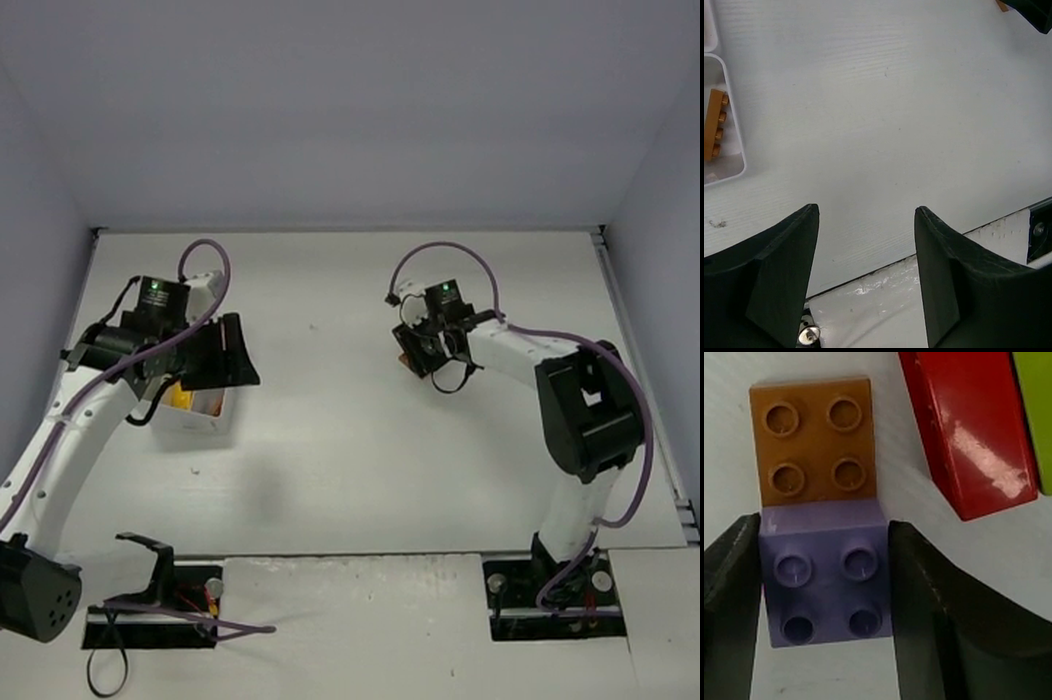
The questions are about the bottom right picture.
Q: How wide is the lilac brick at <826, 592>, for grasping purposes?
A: It measures about 1 inch.
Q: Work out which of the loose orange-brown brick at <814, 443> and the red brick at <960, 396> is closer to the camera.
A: The red brick, by the look of it.
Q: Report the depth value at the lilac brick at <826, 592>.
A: Maybe 5 inches.
